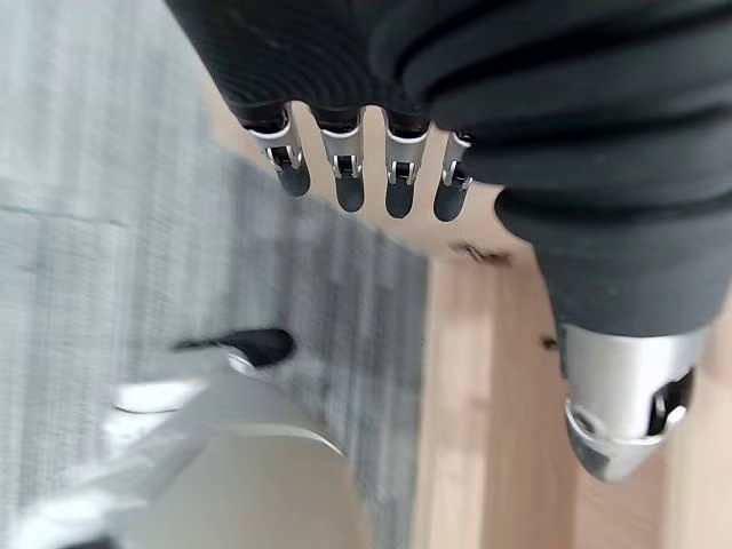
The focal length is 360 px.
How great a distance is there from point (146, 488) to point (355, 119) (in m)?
0.274

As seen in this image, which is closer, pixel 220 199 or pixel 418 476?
pixel 220 199

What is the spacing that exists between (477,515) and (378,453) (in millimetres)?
220

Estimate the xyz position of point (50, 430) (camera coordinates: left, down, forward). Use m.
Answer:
(0.456, 0.192, 0.506)

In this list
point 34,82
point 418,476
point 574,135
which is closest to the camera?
point 574,135

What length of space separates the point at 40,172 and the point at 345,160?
0.568m

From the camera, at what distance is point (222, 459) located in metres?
0.282

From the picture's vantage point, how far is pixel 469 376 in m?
0.670

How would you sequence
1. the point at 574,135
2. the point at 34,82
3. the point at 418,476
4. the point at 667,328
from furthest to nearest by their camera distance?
the point at 418,476
the point at 34,82
the point at 667,328
the point at 574,135

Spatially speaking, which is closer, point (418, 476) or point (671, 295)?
point (671, 295)

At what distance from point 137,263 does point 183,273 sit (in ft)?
0.202

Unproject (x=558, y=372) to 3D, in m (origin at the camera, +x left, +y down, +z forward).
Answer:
(-0.378, 0.159, 0.736)

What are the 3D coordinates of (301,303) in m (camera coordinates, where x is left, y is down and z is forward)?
(0.125, 0.016, 0.619)

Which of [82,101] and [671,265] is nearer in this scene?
[671,265]

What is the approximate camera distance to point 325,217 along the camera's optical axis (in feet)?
2.059

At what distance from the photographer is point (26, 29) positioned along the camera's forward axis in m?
0.477

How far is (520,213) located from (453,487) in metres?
0.712

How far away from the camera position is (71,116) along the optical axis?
0.500 metres

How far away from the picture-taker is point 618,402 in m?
0.092

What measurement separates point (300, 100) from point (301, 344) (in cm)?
56.9

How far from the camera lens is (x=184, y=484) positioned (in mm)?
257

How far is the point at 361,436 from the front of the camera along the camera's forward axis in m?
0.669

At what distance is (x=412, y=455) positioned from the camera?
2.313 ft
